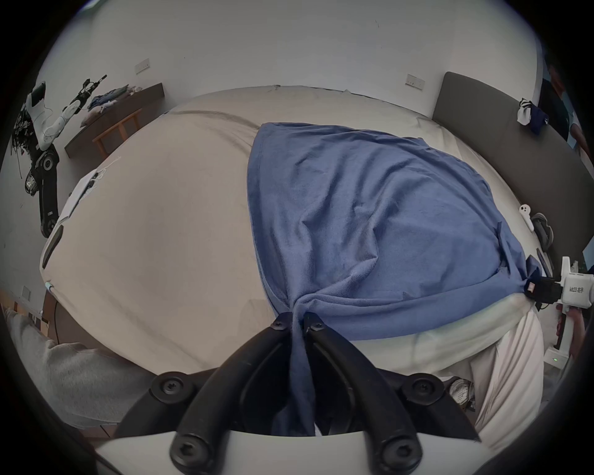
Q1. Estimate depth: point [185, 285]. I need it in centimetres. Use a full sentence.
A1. Point [185, 285] appears at a camera distance of 16.3 cm.

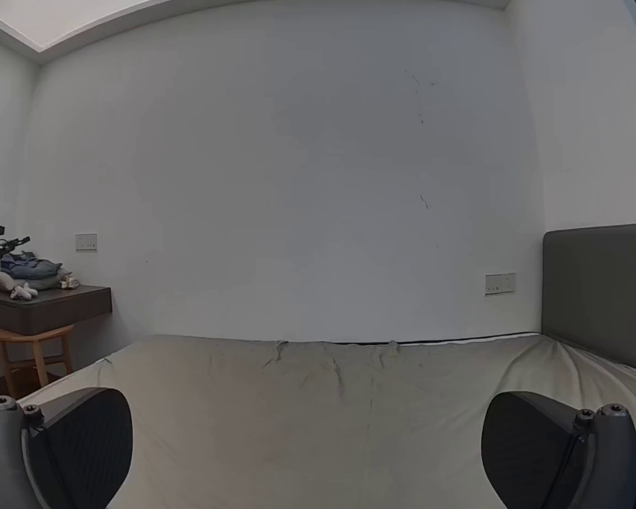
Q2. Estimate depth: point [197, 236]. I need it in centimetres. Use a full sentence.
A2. Point [197, 236] appears at a camera distance of 142.9 cm.

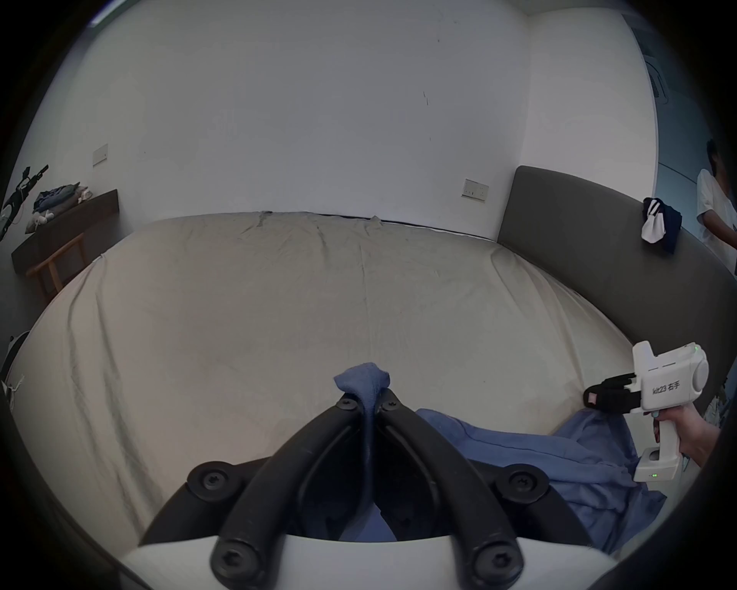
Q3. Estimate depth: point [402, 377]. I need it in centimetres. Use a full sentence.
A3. Point [402, 377] appears at a camera distance of 27.3 cm.

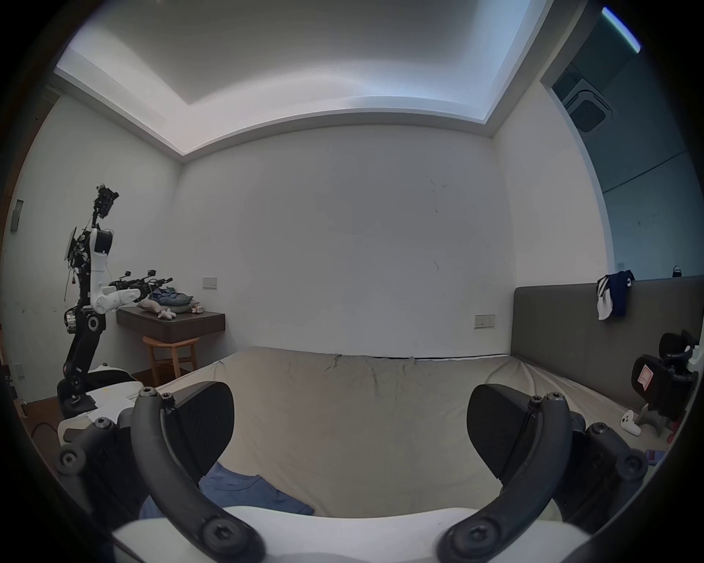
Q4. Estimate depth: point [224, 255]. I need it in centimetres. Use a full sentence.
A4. Point [224, 255] appears at a camera distance of 152.2 cm.

